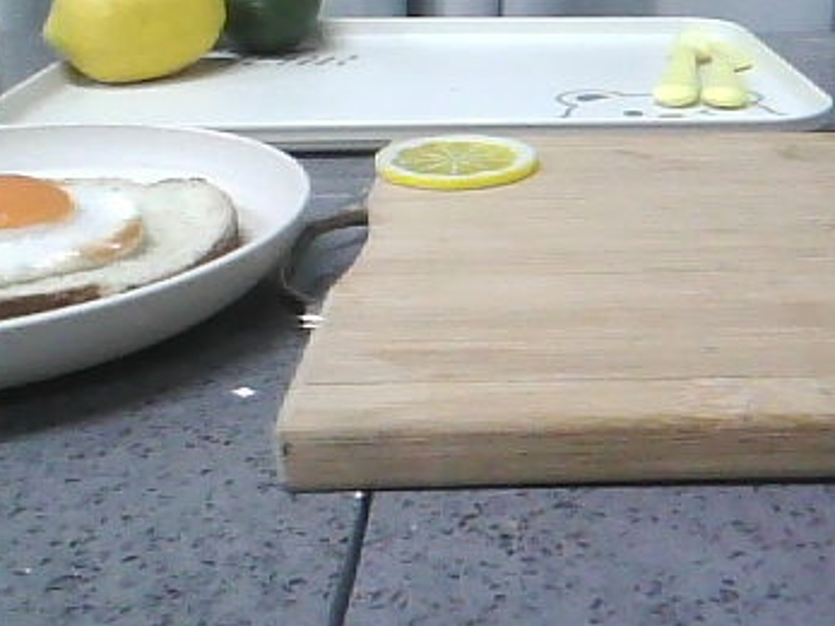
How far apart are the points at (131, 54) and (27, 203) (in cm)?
28.4
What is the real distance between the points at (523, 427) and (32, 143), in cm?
27.7
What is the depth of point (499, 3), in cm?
78.3
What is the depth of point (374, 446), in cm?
25.5
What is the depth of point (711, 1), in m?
0.833
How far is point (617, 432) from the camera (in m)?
0.256
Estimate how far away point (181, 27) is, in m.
0.608
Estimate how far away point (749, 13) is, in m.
0.824
